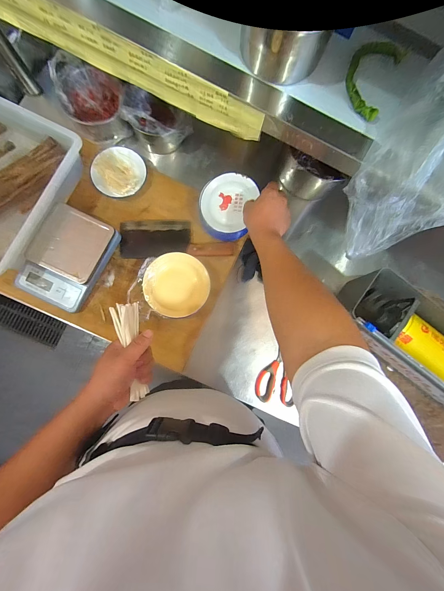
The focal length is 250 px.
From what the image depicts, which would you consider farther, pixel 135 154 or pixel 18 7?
pixel 135 154

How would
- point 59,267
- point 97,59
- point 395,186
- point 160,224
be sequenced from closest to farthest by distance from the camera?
point 395,186 < point 97,59 < point 59,267 < point 160,224

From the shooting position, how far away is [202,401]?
39.5cm

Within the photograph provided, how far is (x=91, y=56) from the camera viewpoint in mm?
463

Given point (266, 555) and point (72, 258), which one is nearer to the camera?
point (266, 555)

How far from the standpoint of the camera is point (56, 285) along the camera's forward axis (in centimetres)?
59.4

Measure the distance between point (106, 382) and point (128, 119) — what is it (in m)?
0.600

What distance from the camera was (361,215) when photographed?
0.423 m

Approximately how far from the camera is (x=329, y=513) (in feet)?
0.632

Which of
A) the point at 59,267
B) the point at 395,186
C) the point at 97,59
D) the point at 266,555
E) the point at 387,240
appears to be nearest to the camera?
the point at 266,555

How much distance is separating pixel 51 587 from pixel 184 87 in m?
0.610

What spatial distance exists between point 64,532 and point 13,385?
5.096ft

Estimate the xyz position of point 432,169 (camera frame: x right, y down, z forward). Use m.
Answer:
(0.291, -0.175, 0.351)

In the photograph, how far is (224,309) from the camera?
675 mm

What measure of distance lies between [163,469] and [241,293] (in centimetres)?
47.3

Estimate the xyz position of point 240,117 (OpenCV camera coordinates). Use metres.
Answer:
(0.033, -0.308, 0.438)

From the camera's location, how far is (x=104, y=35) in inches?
16.44

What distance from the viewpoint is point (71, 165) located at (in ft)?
1.947

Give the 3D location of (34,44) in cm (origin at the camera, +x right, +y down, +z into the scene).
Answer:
(-47.7, -64.0, 64.6)

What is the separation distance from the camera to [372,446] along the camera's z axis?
8.20 inches

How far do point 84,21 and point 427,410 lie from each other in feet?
3.360

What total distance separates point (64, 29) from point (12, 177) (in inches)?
12.69
